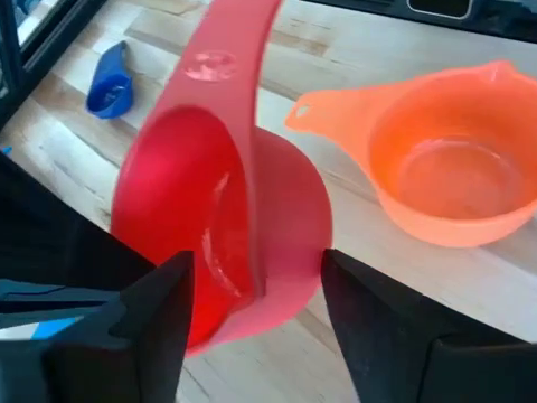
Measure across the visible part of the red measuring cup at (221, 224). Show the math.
Physical size ≈ 8.8 cm
Edge pixels: (181, 59), (249, 334)
Size in the image = √((249 − 181)² + (334 − 59)²) = 283 px
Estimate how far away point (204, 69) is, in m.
0.10
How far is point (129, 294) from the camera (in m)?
0.08
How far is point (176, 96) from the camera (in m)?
0.11
